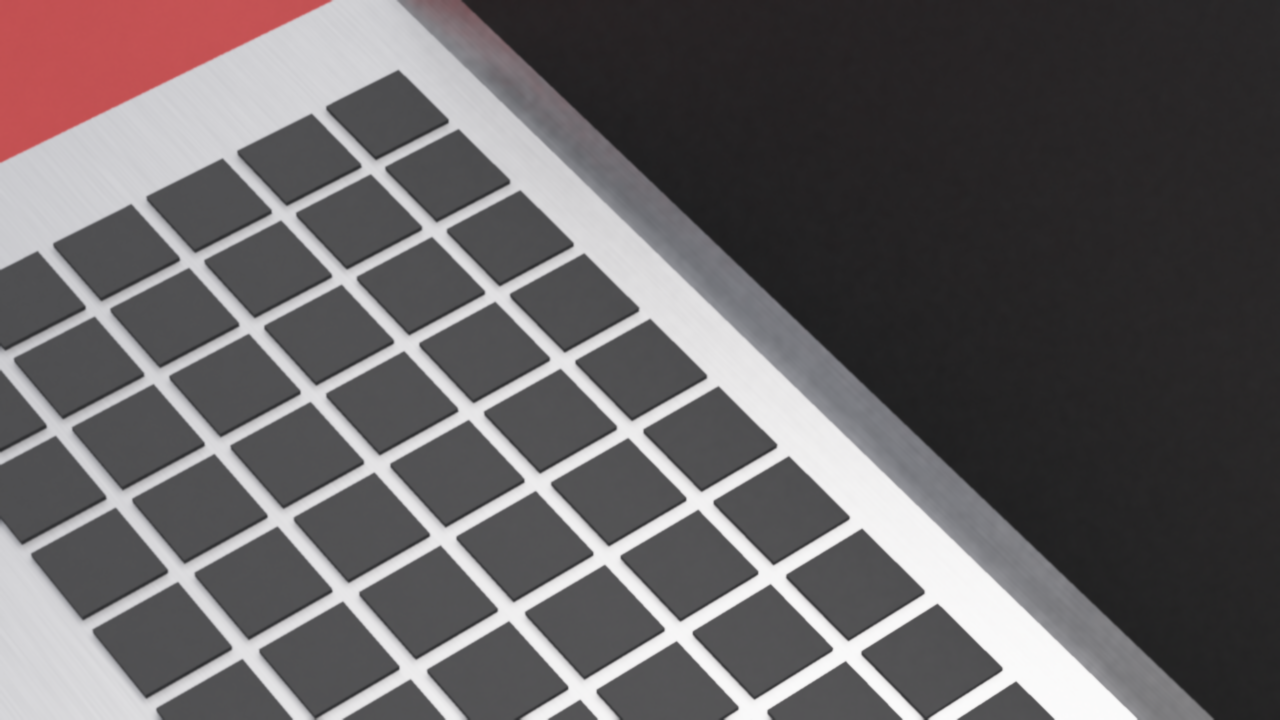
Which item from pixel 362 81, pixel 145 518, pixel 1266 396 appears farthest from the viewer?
pixel 362 81

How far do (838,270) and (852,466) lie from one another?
33mm

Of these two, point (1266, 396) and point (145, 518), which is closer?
point (1266, 396)

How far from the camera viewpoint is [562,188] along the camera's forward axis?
61.4cm

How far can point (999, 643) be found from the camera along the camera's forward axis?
549 millimetres

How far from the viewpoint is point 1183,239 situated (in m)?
0.53

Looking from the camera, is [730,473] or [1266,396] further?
[730,473]

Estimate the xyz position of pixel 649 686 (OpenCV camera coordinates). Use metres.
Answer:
(0.001, 0.051, 0.541)

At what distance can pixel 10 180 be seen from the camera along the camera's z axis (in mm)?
614

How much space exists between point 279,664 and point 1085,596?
12.7 cm

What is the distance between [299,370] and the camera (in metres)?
0.58

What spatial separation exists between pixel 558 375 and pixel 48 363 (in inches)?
3.39

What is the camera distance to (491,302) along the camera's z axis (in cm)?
59.6

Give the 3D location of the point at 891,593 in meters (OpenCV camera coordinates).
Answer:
(0.040, 0.037, 0.554)

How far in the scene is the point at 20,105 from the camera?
0.64 metres

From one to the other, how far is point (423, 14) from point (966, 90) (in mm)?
128

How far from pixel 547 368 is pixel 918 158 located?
74mm

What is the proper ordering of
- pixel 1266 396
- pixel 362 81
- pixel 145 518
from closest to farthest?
pixel 1266 396 < pixel 145 518 < pixel 362 81

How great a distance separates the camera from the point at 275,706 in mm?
538

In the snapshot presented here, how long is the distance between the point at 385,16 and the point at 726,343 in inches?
4.00

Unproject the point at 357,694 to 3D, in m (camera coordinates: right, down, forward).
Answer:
(-0.044, 0.052, 0.541)

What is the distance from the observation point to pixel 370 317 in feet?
1.94
